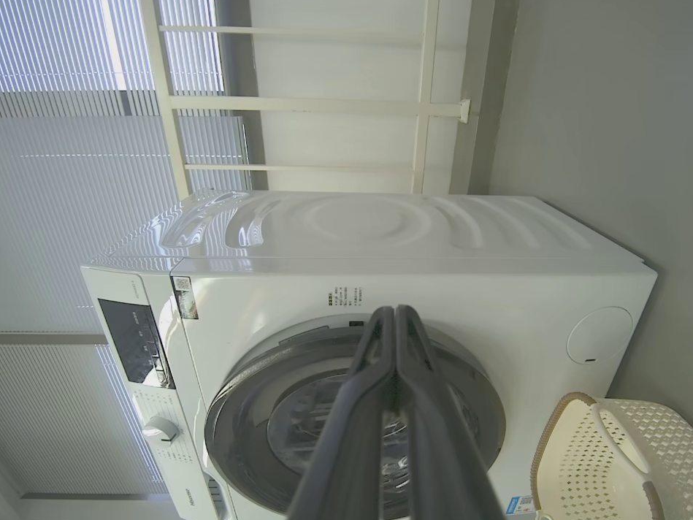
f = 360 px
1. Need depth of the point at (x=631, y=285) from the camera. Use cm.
Approximately 46.0 centimetres.
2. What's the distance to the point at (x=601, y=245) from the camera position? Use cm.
Approximately 52.4 centimetres.
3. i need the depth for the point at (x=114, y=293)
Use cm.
Approximately 47.8 centimetres.
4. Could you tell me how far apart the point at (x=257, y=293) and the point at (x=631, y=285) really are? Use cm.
Approximately 50.7 centimetres.
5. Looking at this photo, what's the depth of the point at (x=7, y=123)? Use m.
Approximately 1.185 metres.
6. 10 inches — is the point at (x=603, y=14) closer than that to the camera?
No.
